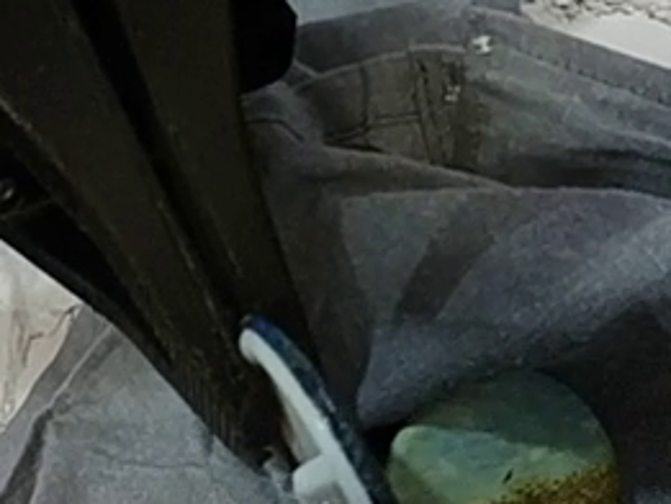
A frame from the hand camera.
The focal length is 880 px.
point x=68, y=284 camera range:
5.5 inches.
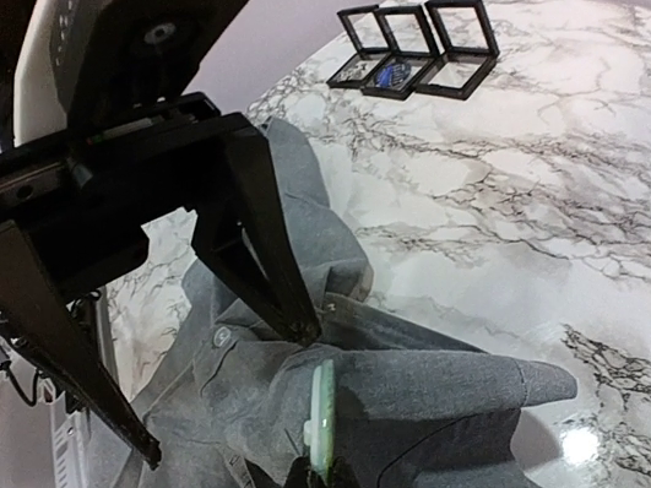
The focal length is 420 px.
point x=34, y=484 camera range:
14.9 inches.
